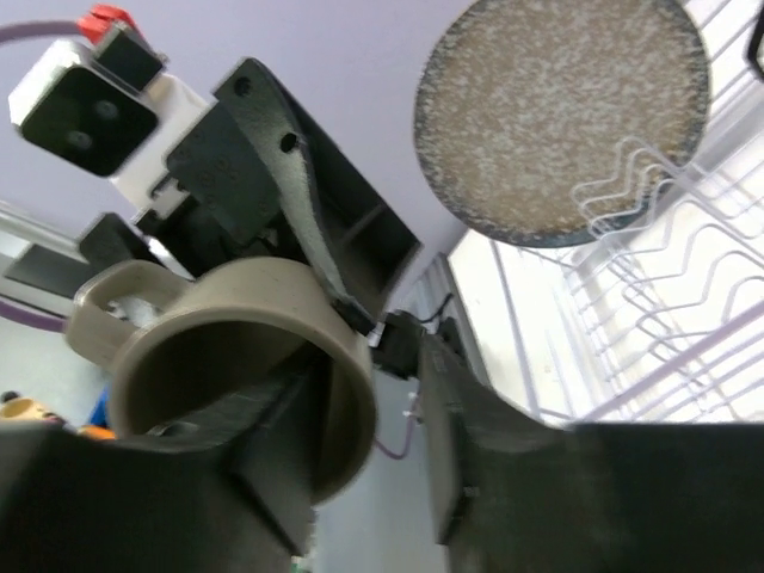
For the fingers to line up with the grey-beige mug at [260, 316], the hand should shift 2.5 centimeters left.
